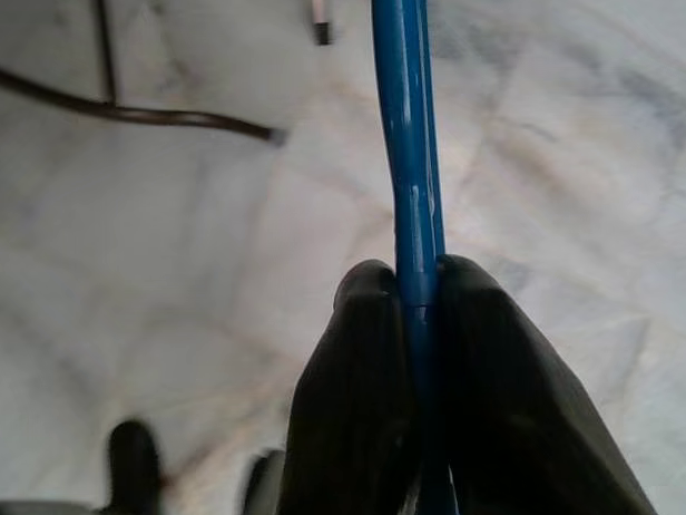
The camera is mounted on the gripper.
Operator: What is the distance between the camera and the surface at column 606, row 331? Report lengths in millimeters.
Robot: 645 mm
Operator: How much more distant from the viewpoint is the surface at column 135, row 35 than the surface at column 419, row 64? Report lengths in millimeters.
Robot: 723 mm
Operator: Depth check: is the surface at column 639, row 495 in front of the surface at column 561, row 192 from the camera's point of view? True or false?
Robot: true
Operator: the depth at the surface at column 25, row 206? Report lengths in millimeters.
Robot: 824 mm
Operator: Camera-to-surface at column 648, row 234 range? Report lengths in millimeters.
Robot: 665 mm
